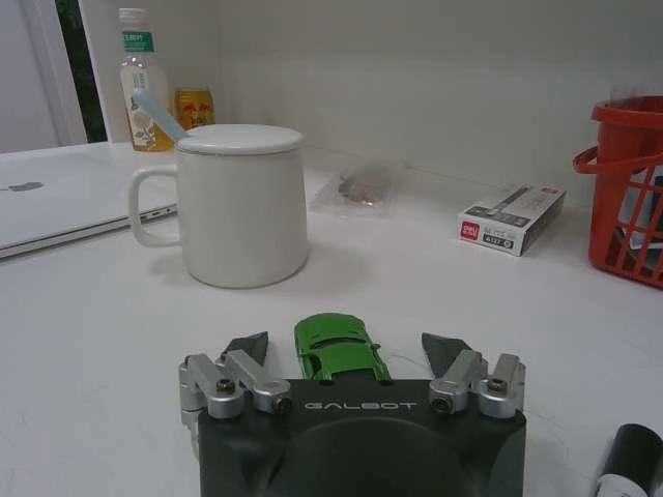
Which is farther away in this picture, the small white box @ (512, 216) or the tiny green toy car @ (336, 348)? small white box
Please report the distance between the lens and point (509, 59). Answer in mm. 451
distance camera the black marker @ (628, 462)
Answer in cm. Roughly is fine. 14
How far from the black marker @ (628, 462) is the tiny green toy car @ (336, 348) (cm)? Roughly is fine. 12
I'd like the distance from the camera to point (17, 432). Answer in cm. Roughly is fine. 17
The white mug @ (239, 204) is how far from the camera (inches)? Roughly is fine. 10
